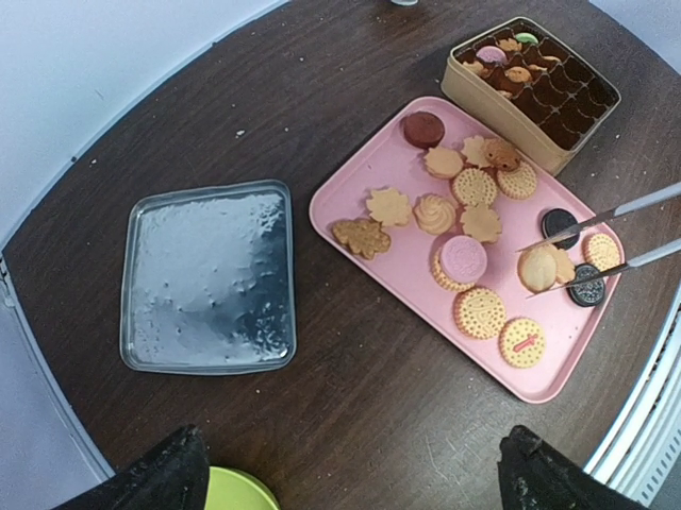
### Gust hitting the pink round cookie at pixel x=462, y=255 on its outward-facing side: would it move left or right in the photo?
Left

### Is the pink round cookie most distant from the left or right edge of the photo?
Left

